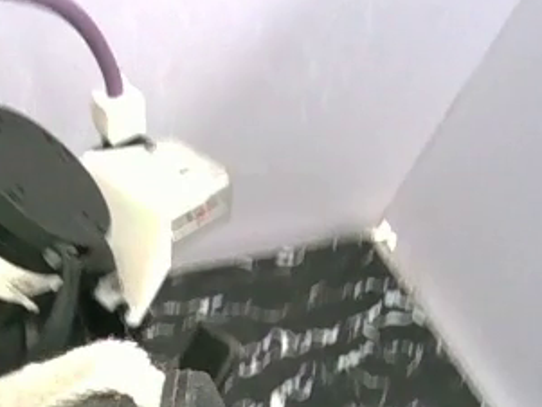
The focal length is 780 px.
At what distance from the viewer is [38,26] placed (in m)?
0.558

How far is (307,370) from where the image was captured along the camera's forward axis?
783 mm

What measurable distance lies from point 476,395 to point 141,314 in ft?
2.019

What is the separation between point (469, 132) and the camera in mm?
871

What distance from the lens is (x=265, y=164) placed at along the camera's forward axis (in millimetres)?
798

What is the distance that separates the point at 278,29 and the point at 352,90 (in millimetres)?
133

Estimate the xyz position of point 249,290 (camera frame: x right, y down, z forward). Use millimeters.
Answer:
(-25, 94, 831)

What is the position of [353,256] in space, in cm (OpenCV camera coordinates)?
(9.4, 6.4, 92.7)

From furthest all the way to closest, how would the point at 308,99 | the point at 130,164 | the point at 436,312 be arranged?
the point at 436,312, the point at 308,99, the point at 130,164

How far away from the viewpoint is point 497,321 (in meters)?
0.851

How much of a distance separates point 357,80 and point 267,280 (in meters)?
0.231

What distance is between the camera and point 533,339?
817 mm

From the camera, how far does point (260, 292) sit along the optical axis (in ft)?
2.742

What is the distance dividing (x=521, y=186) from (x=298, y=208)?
0.232 m

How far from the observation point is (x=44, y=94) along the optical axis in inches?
23.74

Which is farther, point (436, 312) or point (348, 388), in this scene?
point (436, 312)

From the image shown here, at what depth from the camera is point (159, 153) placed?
0.329 m

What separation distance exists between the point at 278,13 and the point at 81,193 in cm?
43.8

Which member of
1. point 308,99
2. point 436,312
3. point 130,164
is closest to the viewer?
point 130,164

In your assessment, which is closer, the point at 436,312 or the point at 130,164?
the point at 130,164

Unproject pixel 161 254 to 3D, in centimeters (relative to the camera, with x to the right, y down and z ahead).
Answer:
(-4.4, 2.1, 30.9)

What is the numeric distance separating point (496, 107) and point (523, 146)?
53 mm
